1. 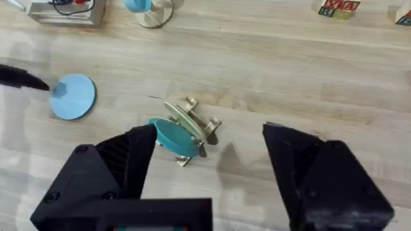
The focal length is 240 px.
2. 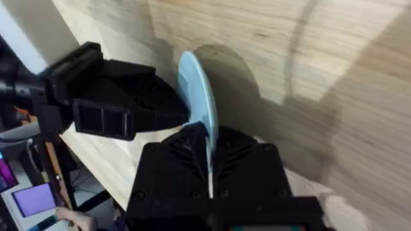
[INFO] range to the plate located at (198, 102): 20.5cm
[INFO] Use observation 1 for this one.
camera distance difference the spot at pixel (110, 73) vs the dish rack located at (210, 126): 7.7cm
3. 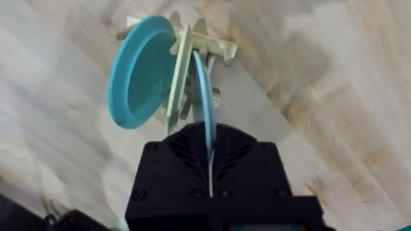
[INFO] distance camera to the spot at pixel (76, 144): 35.5cm
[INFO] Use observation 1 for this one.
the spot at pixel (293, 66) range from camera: 51.8cm
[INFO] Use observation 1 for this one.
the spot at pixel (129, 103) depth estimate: 55.4cm
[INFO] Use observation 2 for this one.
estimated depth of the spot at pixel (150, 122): 22.1cm
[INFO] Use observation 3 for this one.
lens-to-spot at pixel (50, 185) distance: 39.4cm
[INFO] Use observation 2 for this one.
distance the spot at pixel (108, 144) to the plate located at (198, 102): 36.1cm
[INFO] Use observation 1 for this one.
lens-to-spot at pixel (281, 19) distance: 54.7cm
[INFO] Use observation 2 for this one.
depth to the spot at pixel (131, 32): 29.3cm
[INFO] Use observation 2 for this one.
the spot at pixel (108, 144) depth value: 49.4cm
